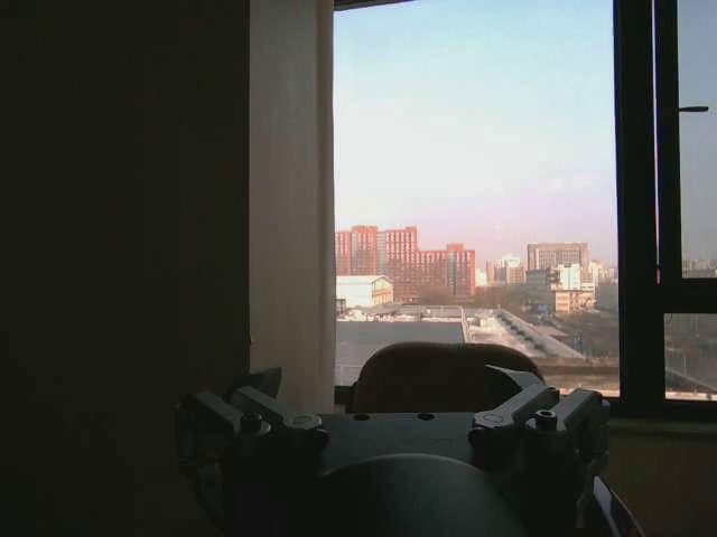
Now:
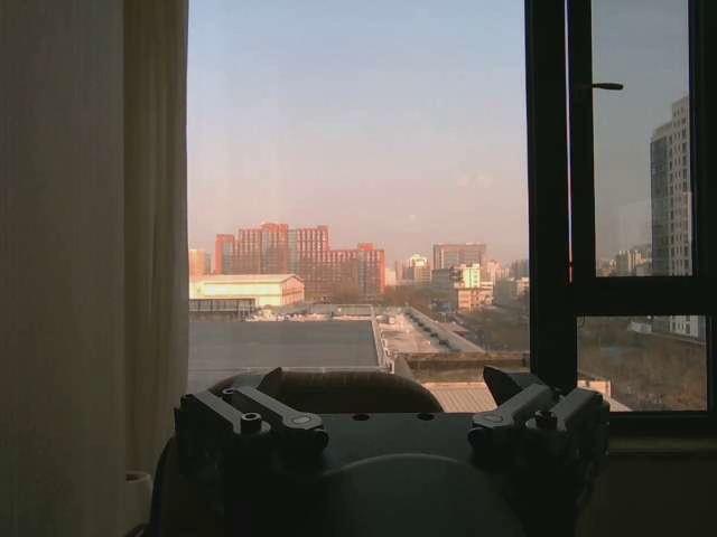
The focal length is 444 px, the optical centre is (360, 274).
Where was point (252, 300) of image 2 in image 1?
[343, 300]
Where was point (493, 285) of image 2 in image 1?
[595, 287]
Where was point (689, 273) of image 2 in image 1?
out of view
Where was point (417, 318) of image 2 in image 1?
[510, 321]
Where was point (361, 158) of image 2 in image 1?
[449, 162]
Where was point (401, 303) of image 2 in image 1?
[493, 305]
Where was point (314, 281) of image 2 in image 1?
[403, 282]
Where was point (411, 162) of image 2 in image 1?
[500, 165]
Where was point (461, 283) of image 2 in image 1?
[558, 285]
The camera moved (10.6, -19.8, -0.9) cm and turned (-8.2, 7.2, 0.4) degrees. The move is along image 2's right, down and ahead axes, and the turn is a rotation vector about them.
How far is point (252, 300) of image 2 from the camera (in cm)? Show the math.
Same point in image 1: (343, 300)
Lens distortion: small
Without the rotation = (343, 300) rotated by (8.2, -7.2, -0.4) degrees = (286, 236)
Disparity in y = 236 - 300 = -64 px
Pixels from centre = 236 - 274 = -38 px
Depth = (focal length * move down - pixels from centre * move ahead) / disparity = (444 * (-19.8) - (-38) * (-0.9)) / (-64) = (-8791.2 - 34.2) / (-64) = -8825.4 / (-64) = 137.9 cm
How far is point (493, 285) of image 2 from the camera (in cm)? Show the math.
Same point in image 1: (595, 287)
Lens distortion: small
Without the rotation = (595, 287) rotated by (8.2, -7.2, -0.4) degrees = (529, 223)
Disparity in y = 223 - 285 = -62 px
Pixels from centre = 223 - 274 = -51 px
Depth = (focal length * move down - pixels from centre * move ahead) / disparity = (444 * (-19.8) - (-51) * (-0.9)) / (-62) = (-8791.2 - 45.9) / (-62) = -8837.1 / (-62) = 142.5 cm
